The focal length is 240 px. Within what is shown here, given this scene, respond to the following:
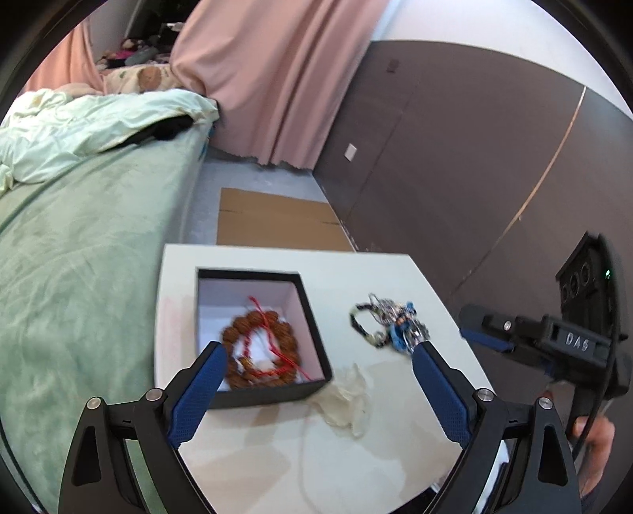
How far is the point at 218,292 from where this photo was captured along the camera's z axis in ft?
0.742

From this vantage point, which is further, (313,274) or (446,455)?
(313,274)

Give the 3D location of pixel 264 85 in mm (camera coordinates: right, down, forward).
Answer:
(-318, -1123, 1098)

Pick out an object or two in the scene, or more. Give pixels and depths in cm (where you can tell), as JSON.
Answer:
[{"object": "red cord bracelet", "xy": [273, 348]}, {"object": "crumpled clear plastic wrapper", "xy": [344, 399]}, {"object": "white table", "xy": [356, 455], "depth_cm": 18.3}, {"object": "black box", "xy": [313, 340], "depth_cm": 20.8}, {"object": "brown bead bracelet", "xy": [237, 328]}, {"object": "green bed", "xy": [79, 257]}]

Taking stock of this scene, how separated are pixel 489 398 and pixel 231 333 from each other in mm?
208

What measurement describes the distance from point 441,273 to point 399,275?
0.452 m

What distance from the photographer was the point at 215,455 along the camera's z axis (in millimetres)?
144

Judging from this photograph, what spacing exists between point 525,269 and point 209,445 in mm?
755

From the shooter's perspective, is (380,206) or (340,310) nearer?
(340,310)

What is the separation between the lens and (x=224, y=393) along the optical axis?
143mm

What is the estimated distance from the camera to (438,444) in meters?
0.209

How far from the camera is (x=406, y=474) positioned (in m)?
0.175

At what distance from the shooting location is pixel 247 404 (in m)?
0.177

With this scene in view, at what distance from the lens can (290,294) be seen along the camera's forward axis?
0.835ft

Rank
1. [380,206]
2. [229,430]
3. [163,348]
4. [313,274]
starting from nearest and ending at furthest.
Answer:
[229,430] < [163,348] < [313,274] < [380,206]

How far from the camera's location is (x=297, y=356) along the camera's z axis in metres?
0.225

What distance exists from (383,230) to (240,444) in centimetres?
101.7

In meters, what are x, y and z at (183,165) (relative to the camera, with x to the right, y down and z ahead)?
(-0.311, -0.253, 0.461)
